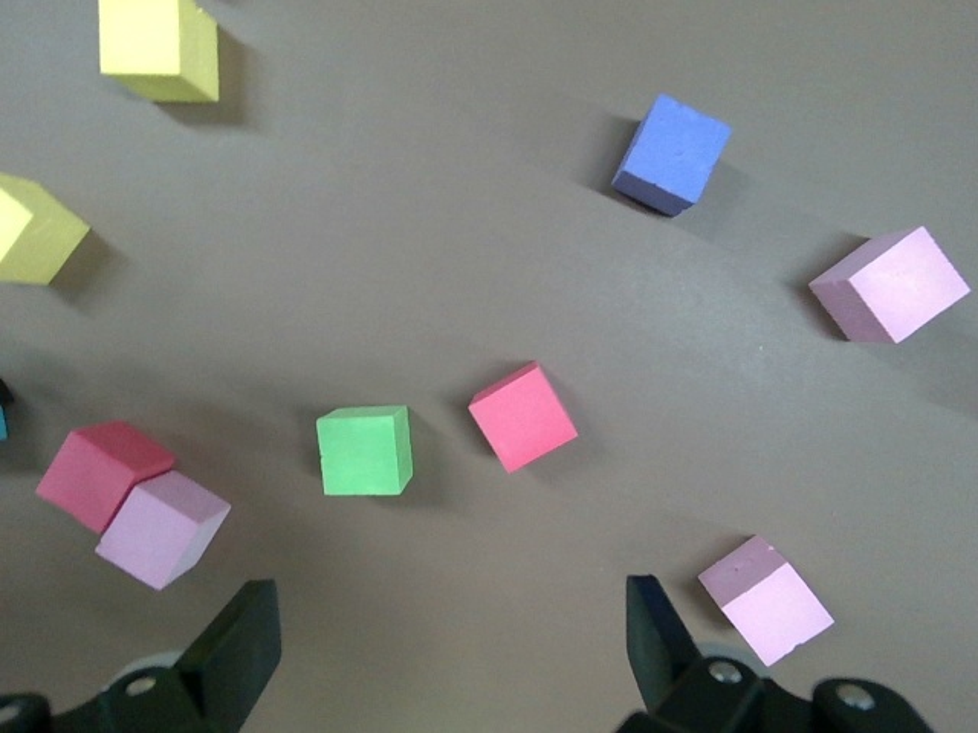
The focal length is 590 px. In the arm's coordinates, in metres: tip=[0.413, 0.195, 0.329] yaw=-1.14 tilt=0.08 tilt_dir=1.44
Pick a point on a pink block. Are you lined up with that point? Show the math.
Pink block: pixel (521, 416)
Where the gripper would land: (500, 422)
Error right in the image ~ 0.016 m
Error up in the image ~ 0.005 m
Image right, in the arm's axes = (cos(yaw), sin(yaw)) = (cos(-1.14), sin(-1.14)) = (0.418, -0.909)
Image up, in the arm's axes = (-sin(yaw), cos(yaw)) = (0.909, 0.418)
Move = error right * image right + error up * image up = 0.016 * (0.418, -0.909) + 0.005 * (0.909, 0.418) = (0.011, -0.012) m
New position = tip + move = (0.413, 0.195) + (0.011, -0.012) = (0.424, 0.183) m
Length of the move = sqrt(0.011**2 + (-0.012)**2) = 0.016 m
Lined up (within 0.02 m)? 0.016 < 0.02, so yes
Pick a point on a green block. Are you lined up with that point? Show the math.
Green block: pixel (364, 442)
Where the gripper would land: (500, 422)
Error right in the image ~ -0.101 m
Error up in the image ~ -0.014 m
Image right, in the arm's axes = (cos(yaw), sin(yaw)) = (cos(-1.14), sin(-1.14)) = (0.418, -0.909)
Image up, in the arm's axes = (-sin(yaw), cos(yaw)) = (0.909, 0.418)
Move = error right * image right + error up * image up = -0.101 * (0.418, -0.909) + (-0.014) * (0.909, 0.418) = (-0.055, 0.086) m
New position = tip + move = (0.413, 0.195) + (-0.055, 0.086) = (0.358, 0.281) m
Length of the move = sqrt((-0.055)**2 + 0.086**2) = 0.102 m
Lined up (within 0.02 m)? 0.102 >= 0.02, so no
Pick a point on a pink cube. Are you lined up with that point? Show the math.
Pink cube: pixel (897, 281)
Where the gripper would land: (500, 422)
Error right in the image ~ 0.285 m
Error up in the image ~ 0.099 m
Image right, in the arm's axes = (cos(yaw), sin(yaw)) = (cos(-1.14), sin(-1.14)) = (0.418, -0.909)
Image up, in the arm's axes = (-sin(yaw), cos(yaw)) = (0.909, 0.418)
Move = error right * image right + error up * image up = 0.285 * (0.418, -0.909) + 0.099 * (0.909, 0.418) = (0.209, -0.218) m
New position = tip + move = (0.413, 0.195) + (0.209, -0.218) = (0.622, -0.023) m
Length of the move = sqrt(0.209**2 + (-0.218)**2) = 0.302 m
Lined up (within 0.02 m)? 0.302 >= 0.02, so no
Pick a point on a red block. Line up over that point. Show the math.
Red block: pixel (103, 458)
Where the gripper would land: (500, 422)
Error right in the image ~ -0.305 m
Error up in the image ~ -0.026 m
Image right, in the arm's axes = (cos(yaw), sin(yaw)) = (cos(-1.14), sin(-1.14)) = (0.418, -0.909)
Image up, in the arm's axes = (-sin(yaw), cos(yaw)) = (0.909, 0.418)
Move = error right * image right + error up * image up = -0.305 * (0.418, -0.909) + (-0.026) * (0.909, 0.418) = (-0.151, 0.266) m
New position = tip + move = (0.413, 0.195) + (-0.151, 0.266) = (0.262, 0.461) m
Length of the move = sqrt((-0.151)**2 + 0.266**2) = 0.306 m
Already lined up (within 0.02 m)? 0.306 >= 0.02, so no
